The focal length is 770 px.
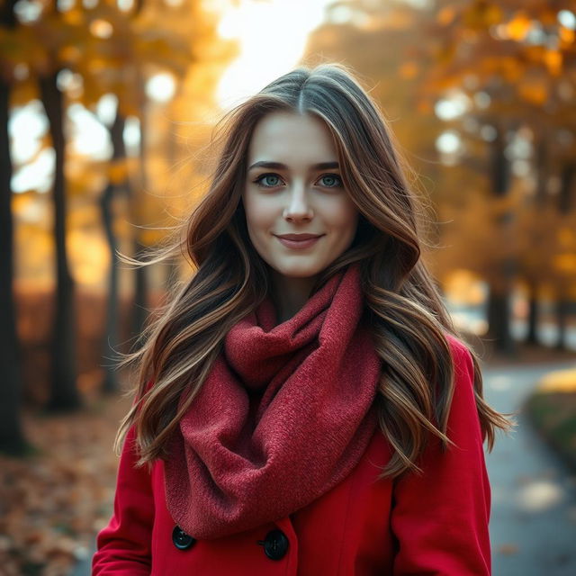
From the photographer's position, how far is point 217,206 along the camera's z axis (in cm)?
231

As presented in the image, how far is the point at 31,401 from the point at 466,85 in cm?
987

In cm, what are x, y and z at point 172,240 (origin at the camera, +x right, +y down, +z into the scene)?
(-41, -17, 274)

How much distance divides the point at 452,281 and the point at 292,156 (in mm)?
21209

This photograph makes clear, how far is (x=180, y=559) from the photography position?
199cm

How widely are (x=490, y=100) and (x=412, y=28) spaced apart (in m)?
2.34

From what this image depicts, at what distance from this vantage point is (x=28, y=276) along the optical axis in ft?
143

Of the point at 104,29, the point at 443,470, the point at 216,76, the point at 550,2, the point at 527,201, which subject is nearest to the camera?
the point at 443,470

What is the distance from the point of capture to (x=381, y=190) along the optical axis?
2.12 metres

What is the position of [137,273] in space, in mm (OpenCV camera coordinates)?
(-2907, -286, 14844)

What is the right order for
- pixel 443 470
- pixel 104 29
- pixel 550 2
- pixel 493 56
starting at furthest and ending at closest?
pixel 104 29 → pixel 493 56 → pixel 550 2 → pixel 443 470

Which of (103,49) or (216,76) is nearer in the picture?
(103,49)

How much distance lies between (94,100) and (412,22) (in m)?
11.2

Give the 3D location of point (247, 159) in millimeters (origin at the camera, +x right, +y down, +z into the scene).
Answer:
(-114, -364, 2188)

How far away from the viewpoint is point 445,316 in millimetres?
2219

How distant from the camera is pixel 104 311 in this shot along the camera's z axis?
52.1 feet

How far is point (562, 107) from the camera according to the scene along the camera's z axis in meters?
13.0

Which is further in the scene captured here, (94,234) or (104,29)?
(94,234)

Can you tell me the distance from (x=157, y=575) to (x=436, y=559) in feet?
2.45

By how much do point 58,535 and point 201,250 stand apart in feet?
13.0

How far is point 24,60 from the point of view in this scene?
263 inches

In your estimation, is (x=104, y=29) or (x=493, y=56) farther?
(x=104, y=29)

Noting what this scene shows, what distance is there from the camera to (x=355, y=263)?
2162 mm
